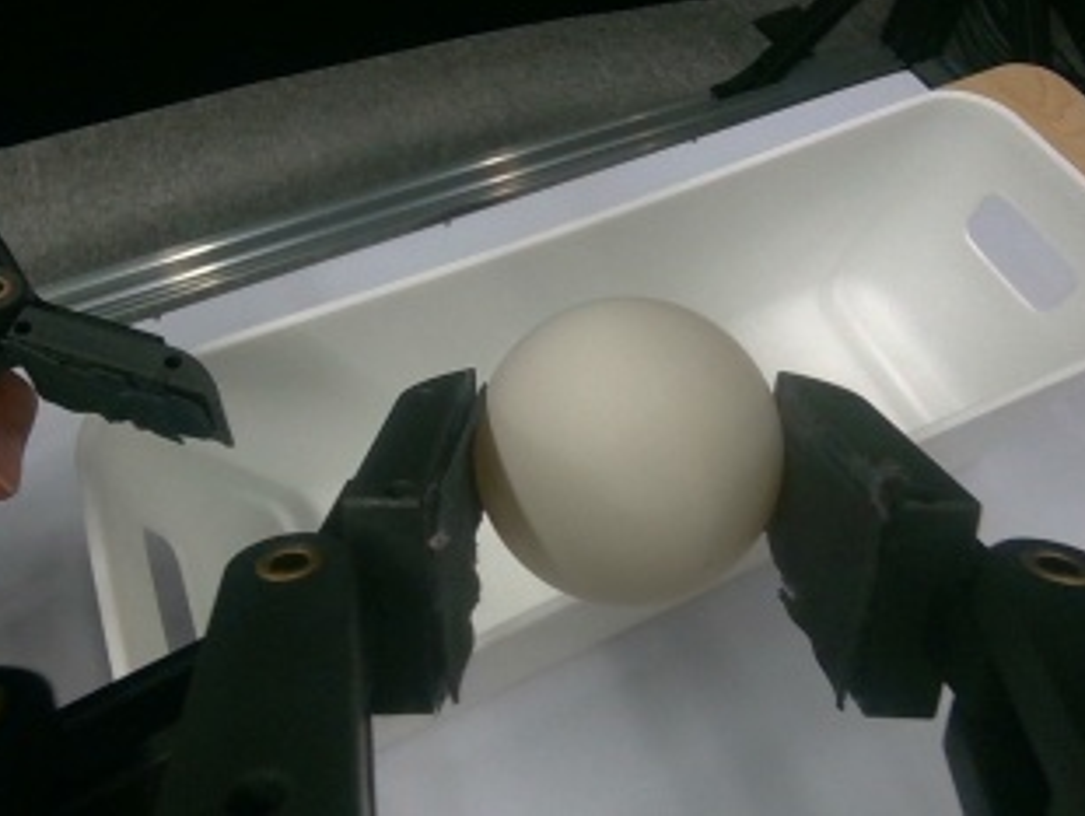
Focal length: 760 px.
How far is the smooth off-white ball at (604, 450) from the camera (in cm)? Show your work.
Physical size ≈ 3.8 cm
Edge pixels: (477, 450), (782, 450)
Apparent size = 782 − 477 = 305 px
Distance = focal length × physical size ÷ apparent size = 760 × 3.8 ÷ 305 = 9.5 cm
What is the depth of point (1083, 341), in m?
0.23
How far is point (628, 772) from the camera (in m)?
0.23
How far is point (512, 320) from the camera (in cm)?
23.2
